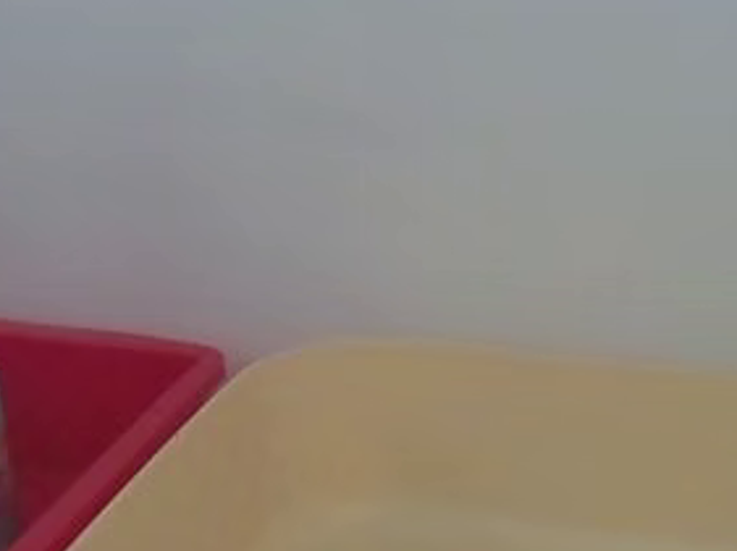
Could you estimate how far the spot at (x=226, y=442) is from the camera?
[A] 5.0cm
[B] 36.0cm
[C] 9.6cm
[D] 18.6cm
[B] 36.0cm
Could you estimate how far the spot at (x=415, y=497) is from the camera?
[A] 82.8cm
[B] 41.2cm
[B] 41.2cm
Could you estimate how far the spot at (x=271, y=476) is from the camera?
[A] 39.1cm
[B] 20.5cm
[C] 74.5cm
[A] 39.1cm
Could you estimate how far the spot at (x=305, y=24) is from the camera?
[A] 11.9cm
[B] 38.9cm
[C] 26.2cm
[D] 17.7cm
[B] 38.9cm
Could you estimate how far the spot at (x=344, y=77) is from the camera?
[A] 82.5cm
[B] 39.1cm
[B] 39.1cm
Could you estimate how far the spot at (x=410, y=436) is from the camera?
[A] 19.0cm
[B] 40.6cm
[B] 40.6cm
